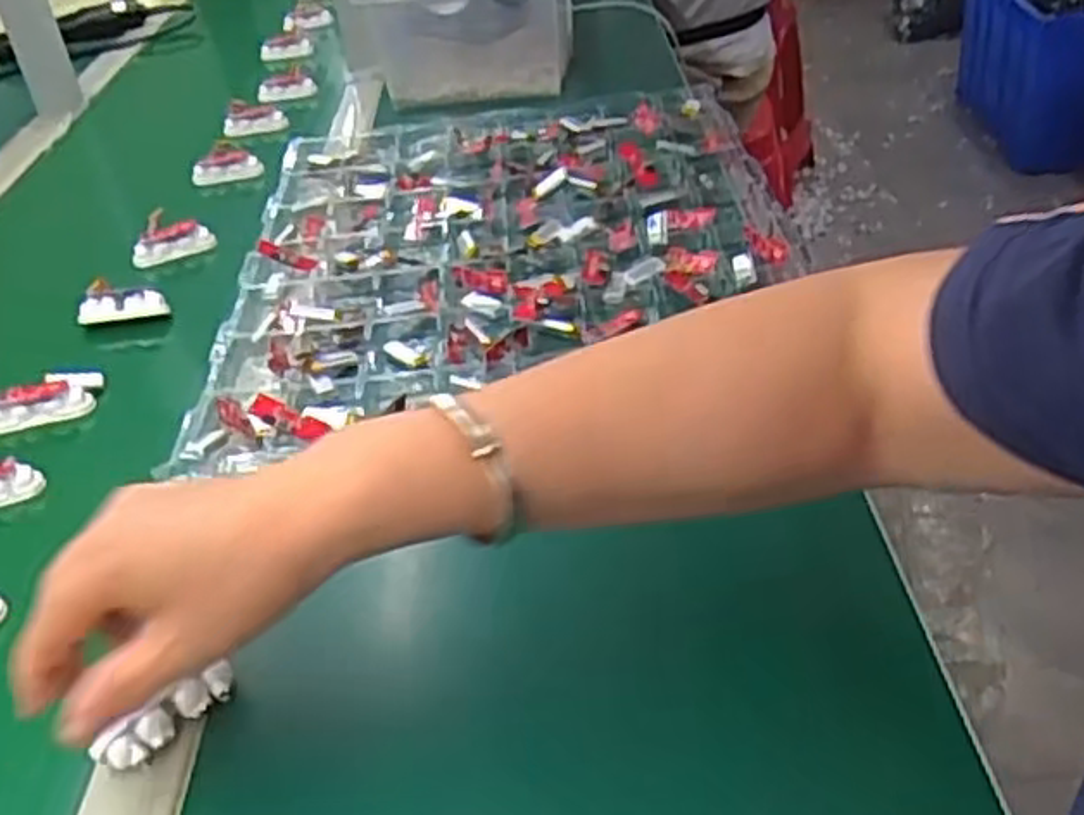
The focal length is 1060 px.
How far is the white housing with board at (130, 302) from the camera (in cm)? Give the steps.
Edges: (76, 315), (169, 304)
Actual size ≈ 6.4 cm
Apparent size = √((169 - 76)² + (315 - 304)²) = 94 px
Depth = focal length × actual size / apparent size = 1060 × 6.4 / 94 = 72.2 cm
